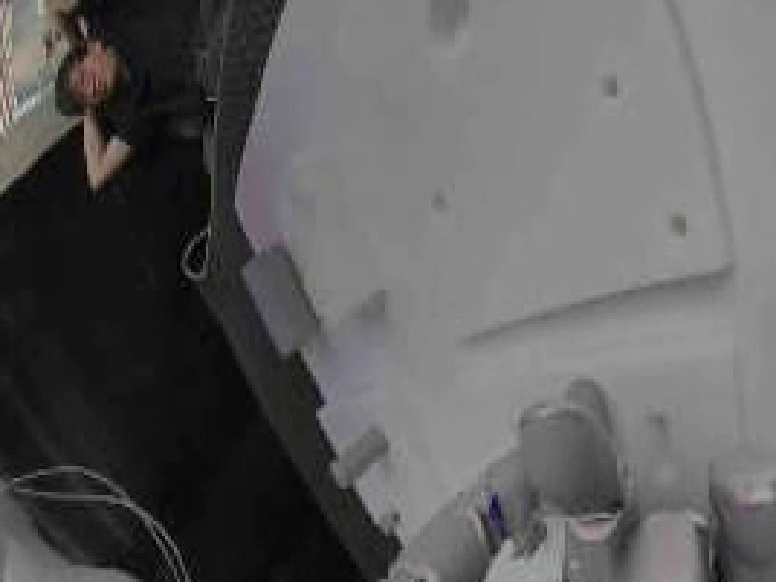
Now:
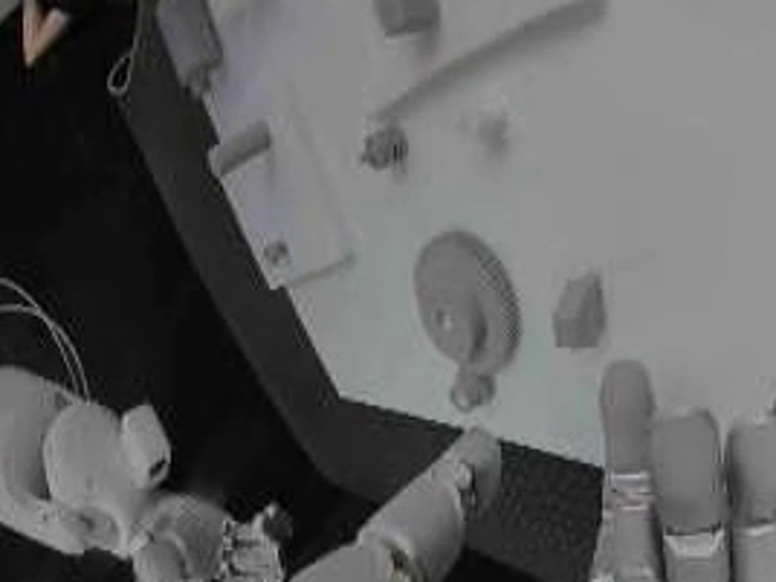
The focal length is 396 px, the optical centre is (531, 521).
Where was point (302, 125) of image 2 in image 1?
[421, 445]
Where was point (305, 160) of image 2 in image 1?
[427, 478]
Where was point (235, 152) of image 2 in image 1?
[356, 466]
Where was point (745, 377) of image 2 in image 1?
out of view
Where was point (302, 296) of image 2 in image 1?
[408, 538]
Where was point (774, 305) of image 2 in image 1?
out of view
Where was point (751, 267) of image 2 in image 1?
out of view
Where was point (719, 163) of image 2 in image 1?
out of view
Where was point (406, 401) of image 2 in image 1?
out of view
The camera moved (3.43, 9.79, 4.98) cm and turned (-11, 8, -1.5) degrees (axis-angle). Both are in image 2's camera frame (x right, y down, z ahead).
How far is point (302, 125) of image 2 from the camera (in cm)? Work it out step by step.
Same point in image 1: (421, 445)
Lens distortion: too large to triangulate
Depth: about 15.7 cm
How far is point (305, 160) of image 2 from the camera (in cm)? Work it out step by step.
Same point in image 1: (427, 478)
Lens distortion: too large to triangulate
Depth: about 16.7 cm
